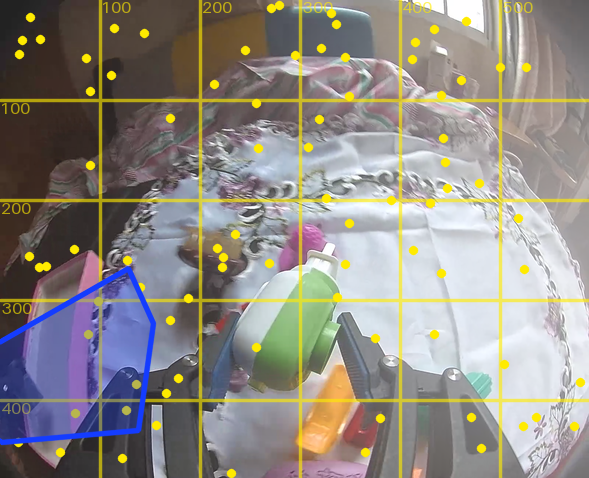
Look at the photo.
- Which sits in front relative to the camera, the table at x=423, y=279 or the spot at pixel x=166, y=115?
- The table at x=423, y=279.
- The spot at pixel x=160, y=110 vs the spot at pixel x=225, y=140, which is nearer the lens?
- The spot at pixel x=225, y=140 is nearer the lens.
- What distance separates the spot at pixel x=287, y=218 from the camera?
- It's 9.7 inches away.
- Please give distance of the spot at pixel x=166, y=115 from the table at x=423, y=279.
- 28.7 inches
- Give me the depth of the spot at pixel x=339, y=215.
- The camera is 9.4 inches from the spot at pixel x=339, y=215.
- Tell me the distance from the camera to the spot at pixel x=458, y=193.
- The camera is 9.9 inches from the spot at pixel x=458, y=193.
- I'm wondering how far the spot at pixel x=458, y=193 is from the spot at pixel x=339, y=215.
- Best guess: 7.7 inches.
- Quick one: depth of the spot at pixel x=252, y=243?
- 9.3 inches or so.
